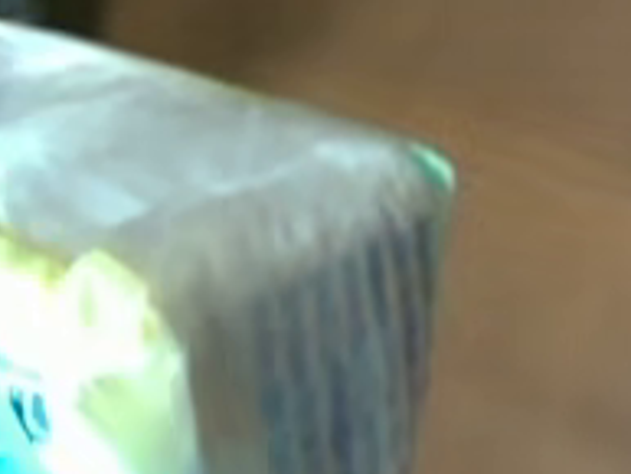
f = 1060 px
- Tell me how far into the scene the spot at (96, 201) sits, measured from the camera. [millimeters] Digits only.
= 69
- Tell me how far into the scene the spot at (214, 21) sits, measured from the camera. [millimeters] Digits only.
= 491
- Tell me how far into the scene the spot at (537, 109) sits, measured from the camera. [millimeters] Digits only.
= 355
- Tell me how far into the scene the spot at (596, 276) sits, measured from the camera. [millimeters] Digits only.
= 338
- Tell me how far into the scene the spot at (168, 253) sits, measured from the camera. [millimeters] Digits only.
= 64
- Tell me how far into the scene the spot at (577, 152) sits, measured from the camera. [millimeters] Digits only.
= 343
- how far away is the spot at (407, 102) from the camera in this shot
[millimeters] Digits only.
= 399
